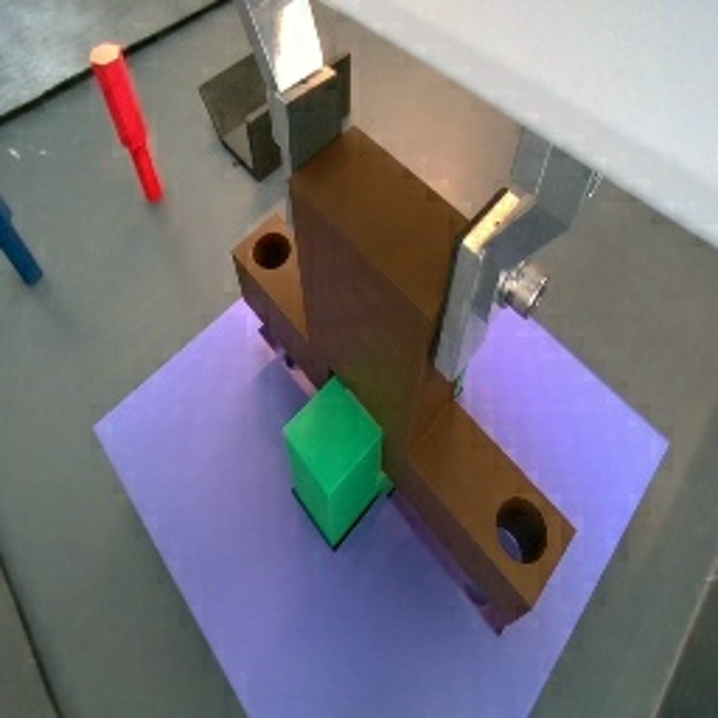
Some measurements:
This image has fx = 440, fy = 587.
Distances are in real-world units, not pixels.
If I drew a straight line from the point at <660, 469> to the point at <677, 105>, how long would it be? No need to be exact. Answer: Roughly 305 millimeters.
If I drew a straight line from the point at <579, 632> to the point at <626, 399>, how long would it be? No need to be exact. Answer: Roughly 135 millimeters.
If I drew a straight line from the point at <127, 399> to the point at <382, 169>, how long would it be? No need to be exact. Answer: Roughly 183 millimeters.
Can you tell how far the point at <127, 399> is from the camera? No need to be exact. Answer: Roughly 251 millimeters.
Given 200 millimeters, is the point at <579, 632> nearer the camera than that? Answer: No.
